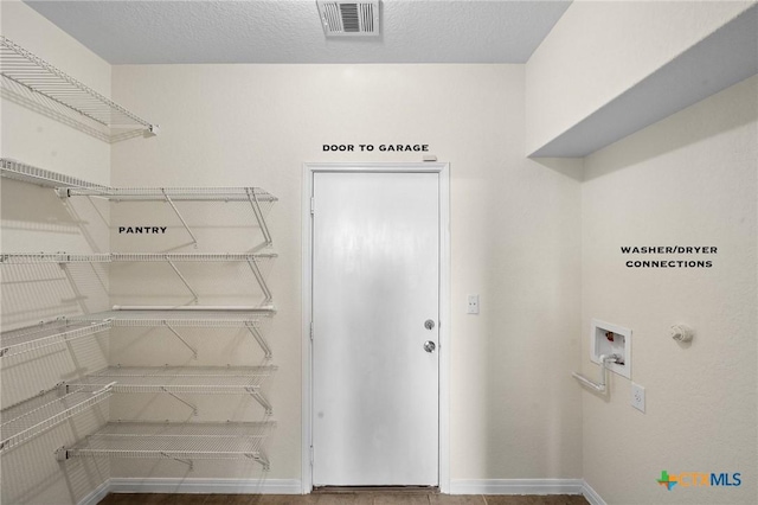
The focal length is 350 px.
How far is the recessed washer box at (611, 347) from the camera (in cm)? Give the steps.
Edges: (593, 320), (631, 378)
Actual size ~ 36.4 cm
Size in pixels = sqrt((631 - 593)**2 + (378 - 320)**2) = 69 px
Distance = focal length * actual size / size in pixels = 350 * 36.4 / 69 = 184.6 cm
